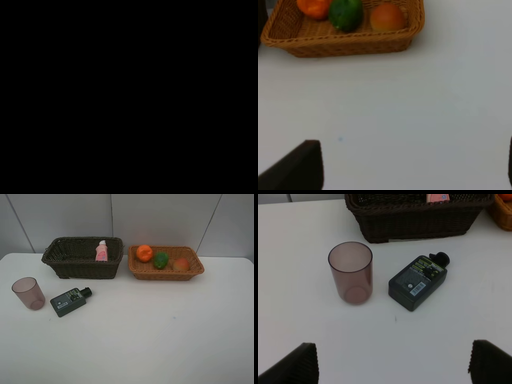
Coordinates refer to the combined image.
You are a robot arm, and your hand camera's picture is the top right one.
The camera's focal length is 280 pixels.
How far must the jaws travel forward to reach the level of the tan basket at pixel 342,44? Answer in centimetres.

roughly 37 cm

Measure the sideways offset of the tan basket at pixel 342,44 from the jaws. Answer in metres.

left 0.11 m

